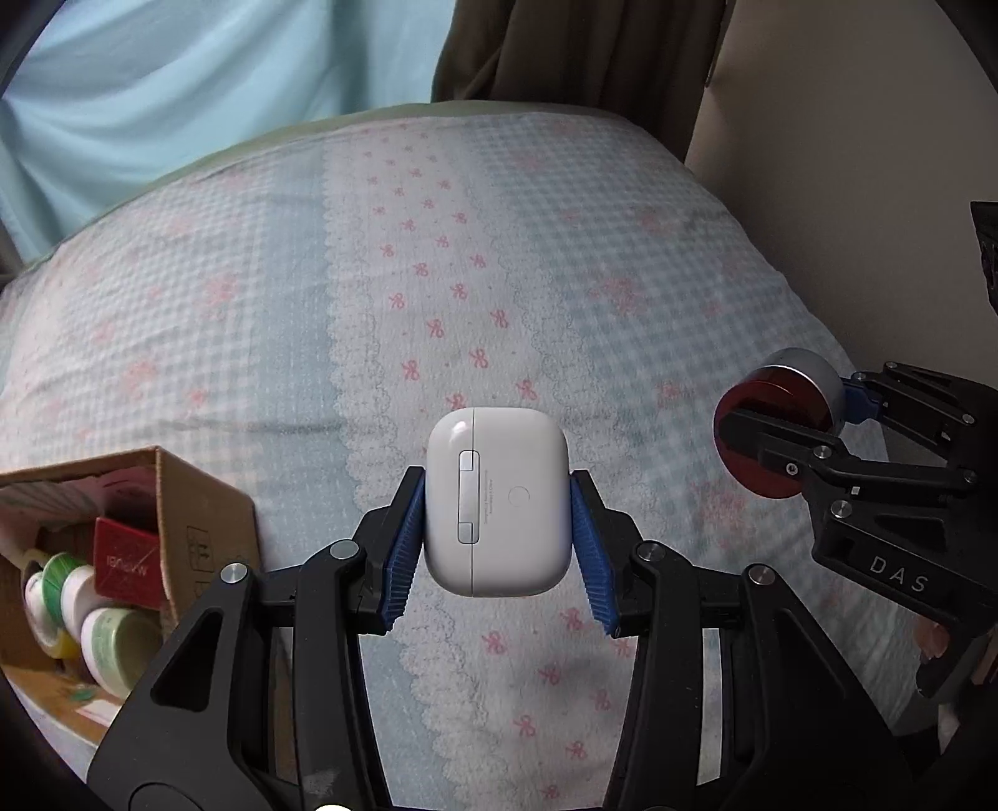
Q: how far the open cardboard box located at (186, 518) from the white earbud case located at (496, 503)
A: approx. 5.8 in
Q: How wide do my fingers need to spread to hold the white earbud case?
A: approx. 1.5 in
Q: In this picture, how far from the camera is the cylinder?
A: approx. 4.7 in
